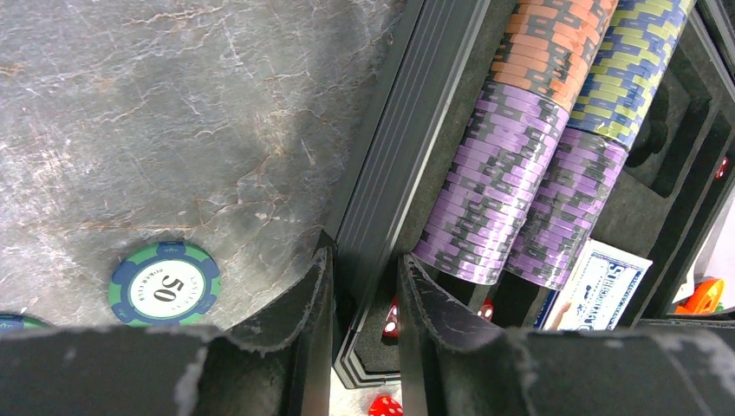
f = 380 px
<question>Looking at this photo, what's the depth of the surface at (389, 252)?</question>
<answer>135 mm</answer>
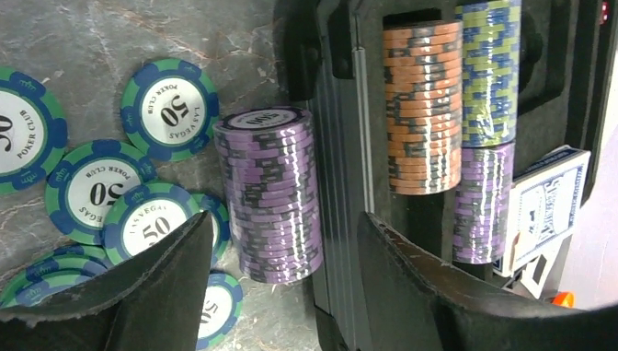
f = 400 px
<question>Looking at this photo, what's the depth of the surface at (509, 173)?</question>
<answer>210 mm</answer>
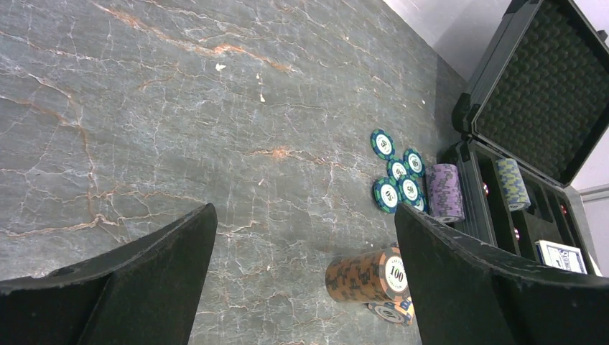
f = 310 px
<question>Looking at this photo, what's the depth of the surface at (458, 57)?</question>
<answer>585 mm</answer>
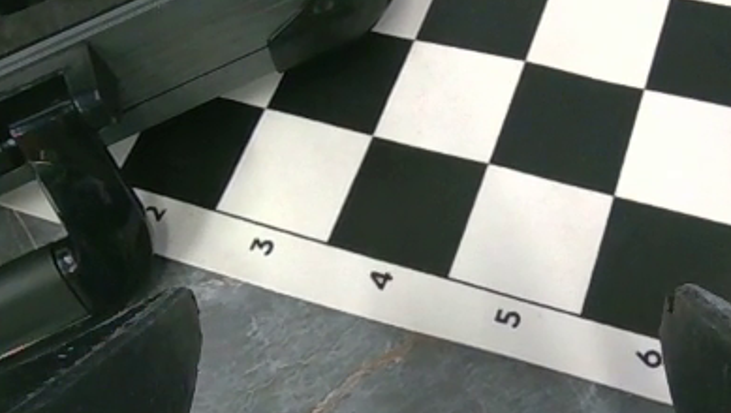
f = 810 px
<question>Looking at this photo, what's the depth of the surface at (203, 145)?</question>
<answer>259 mm</answer>
